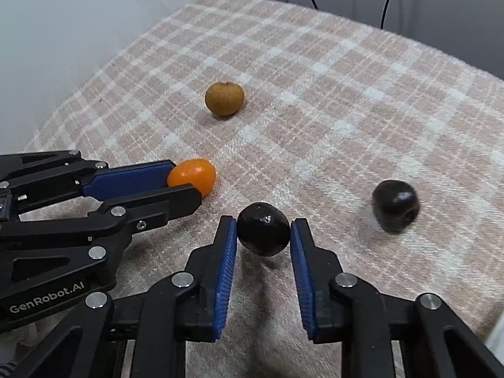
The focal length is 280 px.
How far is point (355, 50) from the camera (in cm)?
21.2
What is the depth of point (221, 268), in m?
0.085
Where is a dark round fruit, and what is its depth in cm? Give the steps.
Pixel: (263, 232)
Opposite edges: (243, 209), (282, 249)
Apparent span = √((282 - 243)² + (249 - 209)²) = 56 px
Physical span ≈ 2.4 cm
Distance = focal length × physical span / apparent span = 280 × 2.4 / 56 = 12.0 cm
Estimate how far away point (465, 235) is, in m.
0.115
